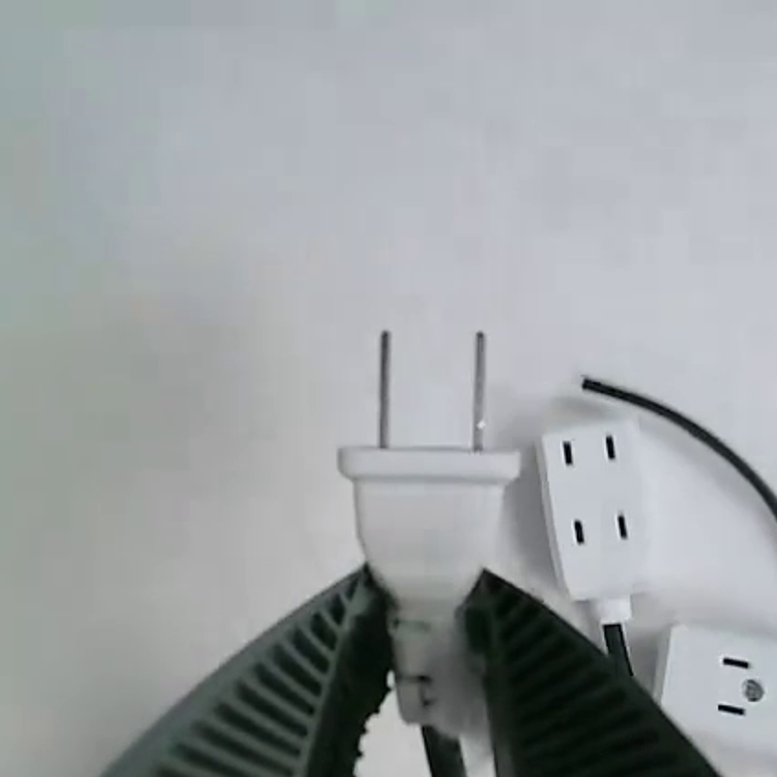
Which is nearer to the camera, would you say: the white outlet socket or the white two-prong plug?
The white two-prong plug is closer.
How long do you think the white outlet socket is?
5.3cm.
